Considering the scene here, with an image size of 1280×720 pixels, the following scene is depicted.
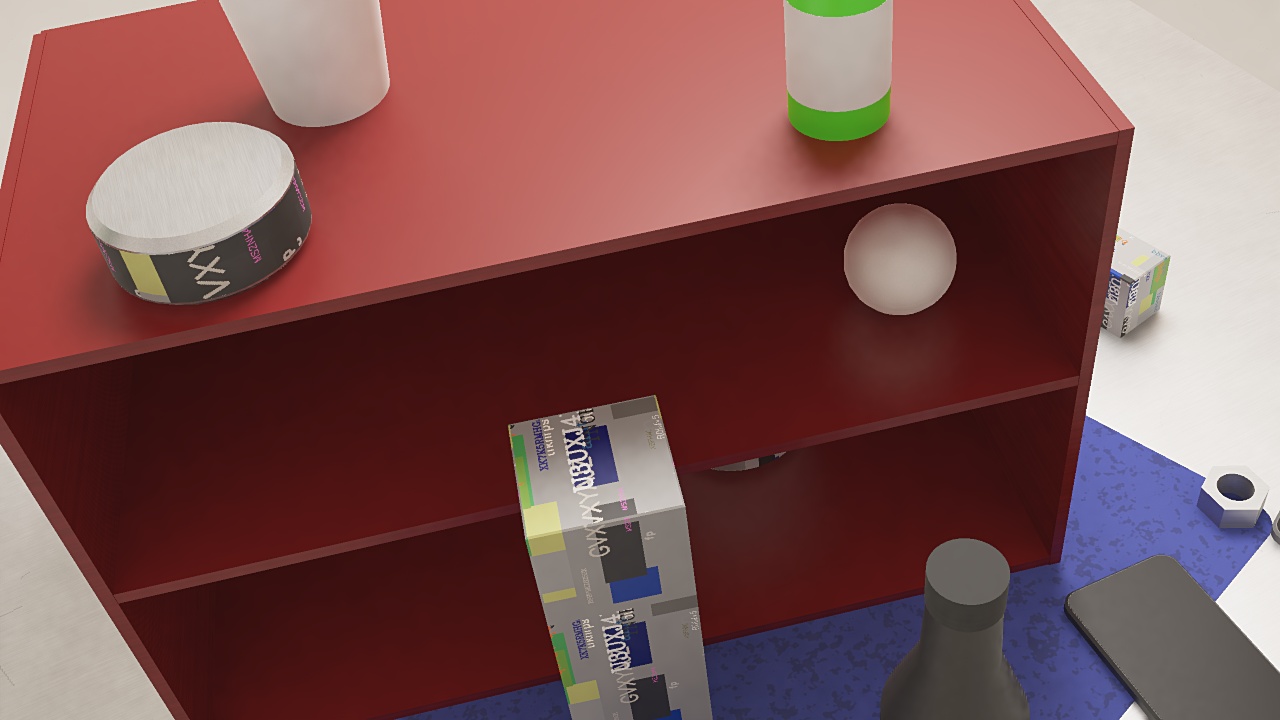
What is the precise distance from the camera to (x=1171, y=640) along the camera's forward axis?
73.3 cm

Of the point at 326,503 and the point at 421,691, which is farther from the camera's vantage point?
the point at 421,691

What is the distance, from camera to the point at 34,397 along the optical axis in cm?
60.2

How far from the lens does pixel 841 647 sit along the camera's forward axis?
2.497 feet

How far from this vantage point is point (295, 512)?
0.67m

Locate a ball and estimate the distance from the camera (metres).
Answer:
(900, 259), 0.684 metres

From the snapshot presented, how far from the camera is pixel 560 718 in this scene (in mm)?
748

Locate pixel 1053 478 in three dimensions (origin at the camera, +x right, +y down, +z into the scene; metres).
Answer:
(0.221, 0.063, 0.747)

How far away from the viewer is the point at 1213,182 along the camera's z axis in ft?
3.30

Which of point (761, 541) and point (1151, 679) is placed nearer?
point (1151, 679)

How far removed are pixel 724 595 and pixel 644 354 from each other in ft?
0.51

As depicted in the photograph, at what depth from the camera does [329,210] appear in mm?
598

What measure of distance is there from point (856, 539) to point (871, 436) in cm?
8.1

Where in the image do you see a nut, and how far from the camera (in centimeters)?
(1236, 485), 80.2 centimeters

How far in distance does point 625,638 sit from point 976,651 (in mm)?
174

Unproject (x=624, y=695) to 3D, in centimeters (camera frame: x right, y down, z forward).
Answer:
(-0.7, 15.9, 66.2)

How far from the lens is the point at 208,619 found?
79.7 centimetres

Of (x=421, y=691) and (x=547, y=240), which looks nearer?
(x=547, y=240)

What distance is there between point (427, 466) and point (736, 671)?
0.685 feet
